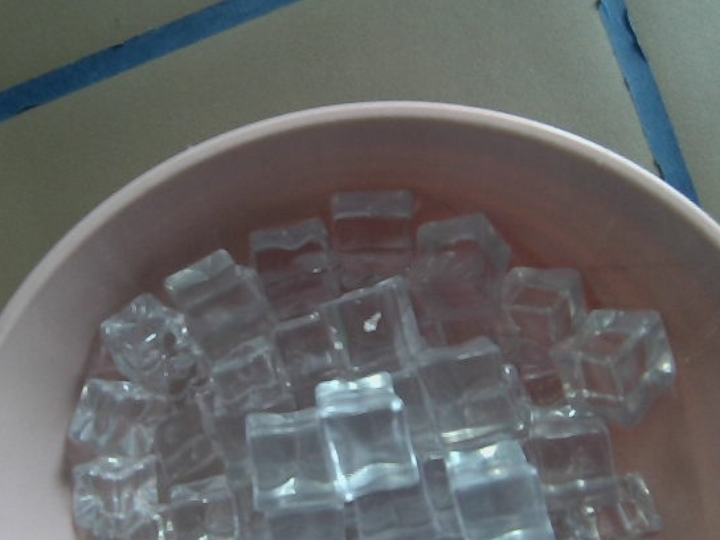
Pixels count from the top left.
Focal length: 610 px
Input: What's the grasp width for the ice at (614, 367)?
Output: 1.2in
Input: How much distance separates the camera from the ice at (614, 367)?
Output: 6.4in
